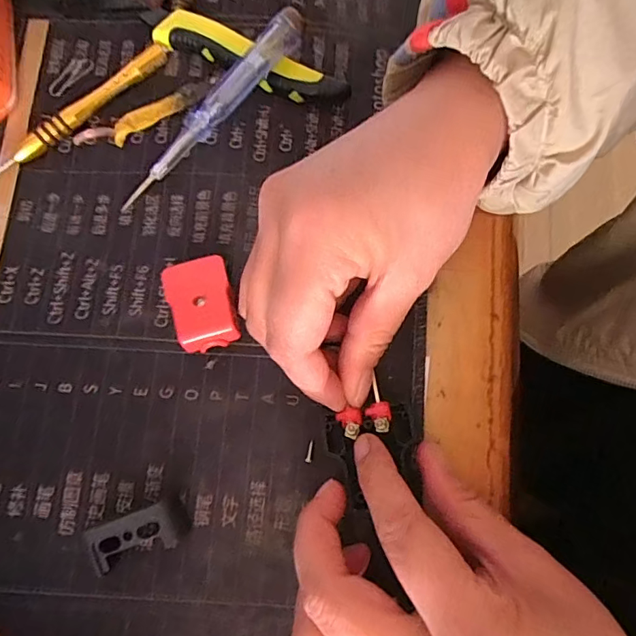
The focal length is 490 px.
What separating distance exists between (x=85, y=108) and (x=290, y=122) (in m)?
0.102

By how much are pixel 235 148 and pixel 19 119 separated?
11.3 cm

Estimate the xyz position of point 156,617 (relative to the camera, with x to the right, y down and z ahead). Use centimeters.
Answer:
(-6.7, 12.5, 19.9)

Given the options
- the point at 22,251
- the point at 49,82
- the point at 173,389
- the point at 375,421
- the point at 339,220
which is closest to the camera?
the point at 339,220

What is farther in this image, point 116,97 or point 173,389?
point 116,97

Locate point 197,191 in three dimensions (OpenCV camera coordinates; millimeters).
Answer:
(-58, -61, 252)

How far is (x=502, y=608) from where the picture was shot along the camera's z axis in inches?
5.54

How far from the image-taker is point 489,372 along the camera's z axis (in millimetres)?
226

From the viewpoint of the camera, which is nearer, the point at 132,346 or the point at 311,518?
the point at 311,518

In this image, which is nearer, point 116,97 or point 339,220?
point 339,220

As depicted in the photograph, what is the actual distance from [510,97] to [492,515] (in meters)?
0.157

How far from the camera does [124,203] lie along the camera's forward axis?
0.838ft

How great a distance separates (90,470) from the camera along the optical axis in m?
0.220

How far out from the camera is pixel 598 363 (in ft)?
0.979

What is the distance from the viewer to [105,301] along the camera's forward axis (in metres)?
0.241

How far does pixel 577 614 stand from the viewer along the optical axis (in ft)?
0.498

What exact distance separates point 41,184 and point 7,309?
0.066 meters

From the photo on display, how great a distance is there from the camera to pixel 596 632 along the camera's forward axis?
0.496ft

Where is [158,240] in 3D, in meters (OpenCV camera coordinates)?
(-0.076, -0.037, 0.248)

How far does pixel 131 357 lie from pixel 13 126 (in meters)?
0.140

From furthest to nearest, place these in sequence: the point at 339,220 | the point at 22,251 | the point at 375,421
the point at 22,251
the point at 375,421
the point at 339,220

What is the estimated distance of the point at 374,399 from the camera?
0.686 ft

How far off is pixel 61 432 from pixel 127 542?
61mm
